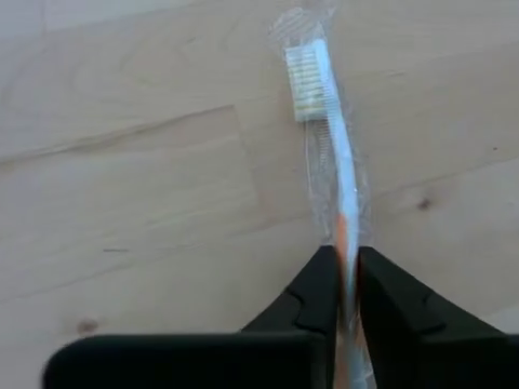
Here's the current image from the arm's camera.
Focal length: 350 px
pointing at the wrapped toothbrush @ (327, 141): required horizontal and vertical move
[centimeters] Answer in JSON. Count right and up as positive. Answer: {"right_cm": -0.6, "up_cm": 3.6}
Tell me the distance from the viewpoint to the wrapped toothbrush @ (327, 141). [centimeters] Answer in JSON. Answer: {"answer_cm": 10.4}
